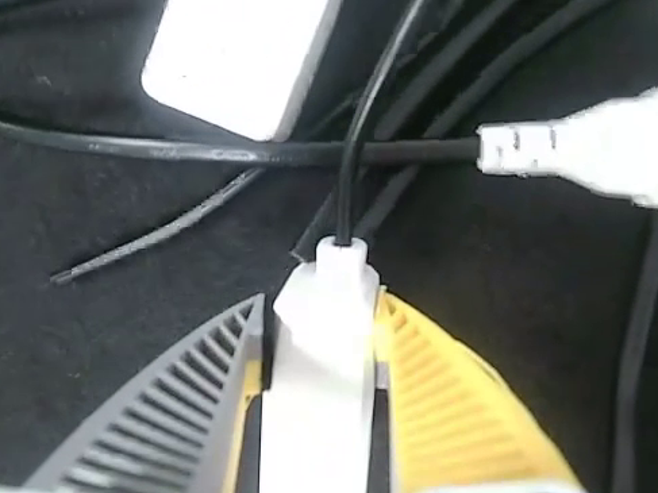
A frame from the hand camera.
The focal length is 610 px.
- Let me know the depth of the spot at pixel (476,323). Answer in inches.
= 6
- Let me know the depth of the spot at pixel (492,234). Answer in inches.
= 6
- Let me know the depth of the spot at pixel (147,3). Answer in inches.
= 6
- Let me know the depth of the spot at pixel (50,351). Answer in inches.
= 6
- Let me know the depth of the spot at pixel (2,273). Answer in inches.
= 6
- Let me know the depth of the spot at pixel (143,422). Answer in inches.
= 3
